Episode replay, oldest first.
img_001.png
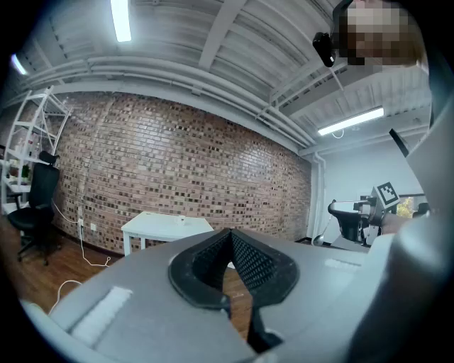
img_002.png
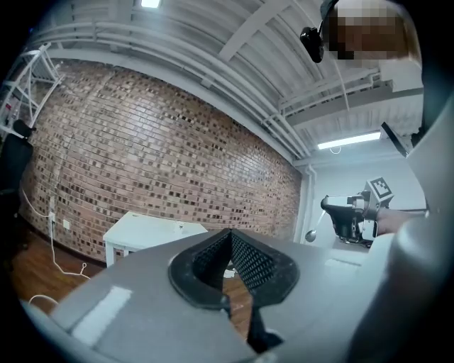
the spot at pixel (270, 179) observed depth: 81.1 in
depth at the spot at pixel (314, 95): 47.0 in
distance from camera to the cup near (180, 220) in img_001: 37.4 in
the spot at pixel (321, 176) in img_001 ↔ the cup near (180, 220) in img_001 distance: 132.4 in
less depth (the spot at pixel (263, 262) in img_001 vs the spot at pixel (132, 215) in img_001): the spot at pixel (263, 262) in img_001
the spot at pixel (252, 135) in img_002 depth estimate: 72.1 in
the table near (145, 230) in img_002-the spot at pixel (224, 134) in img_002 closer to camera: the table near (145, 230) in img_002
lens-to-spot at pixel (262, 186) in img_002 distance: 75.3 in
